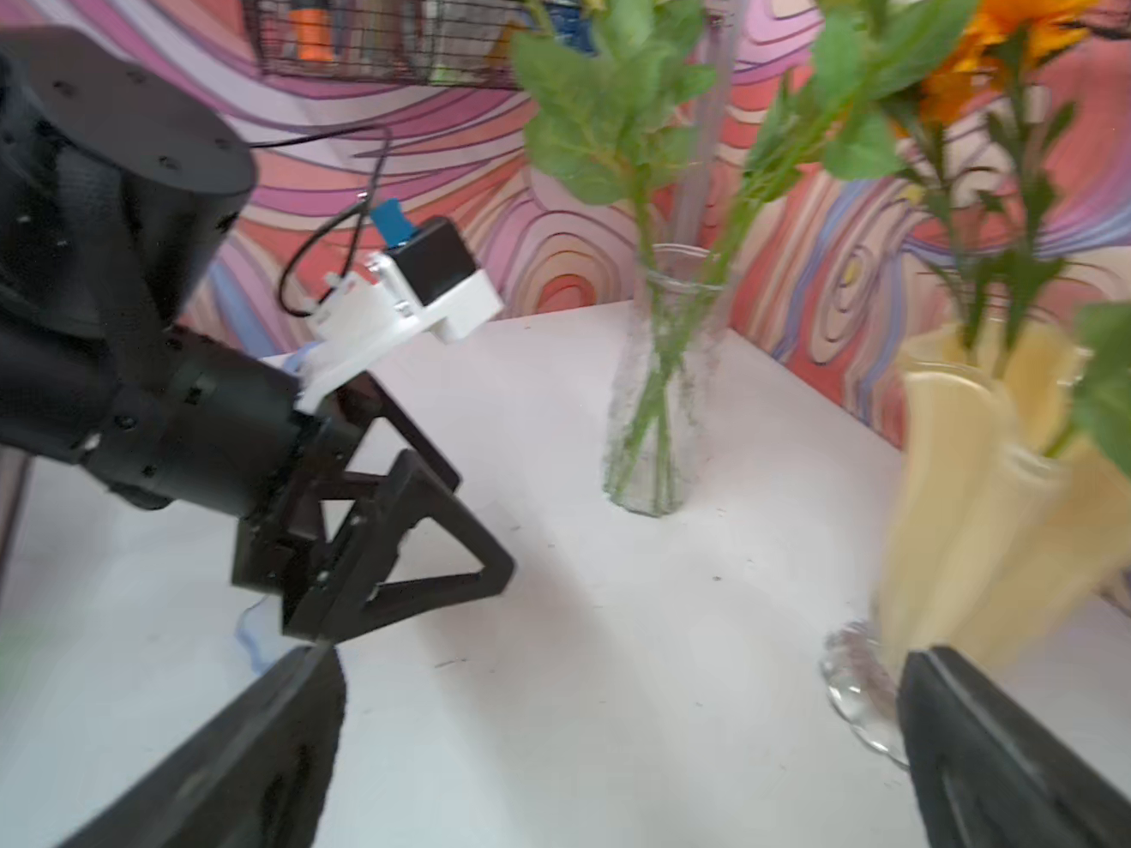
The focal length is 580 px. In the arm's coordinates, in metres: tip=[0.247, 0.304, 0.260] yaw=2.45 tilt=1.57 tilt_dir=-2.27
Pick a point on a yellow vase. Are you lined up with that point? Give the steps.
Yellow vase: at (988, 516)
Going straight down, the gripper lands: below the image
Offset right in the image ≈ 0.171 m
Offset up in the image ≈ 0.138 m
Image right, in the arm's axes = (cos(yaw), sin(yaw)) = (cos(2.45), sin(2.45)) = (-0.770, 0.638)
Image up, in the arm's axes = (-sin(yaw), cos(yaw)) = (-0.638, -0.770)
Move = offset right × image right + offset up × image up = 0.171 × (-0.770, 0.638) + 0.138 × (-0.638, -0.770) = (-0.220, 0.003) m
Goal = tip + move = (0.247, 0.304) + (-0.220, 0.003) = (0.027, 0.307) m
Length of the move = √((-0.220)² + 0.003²) = 0.220 m
Lined up (within 0.02 m)? 0.220 ≥ 0.02, so no
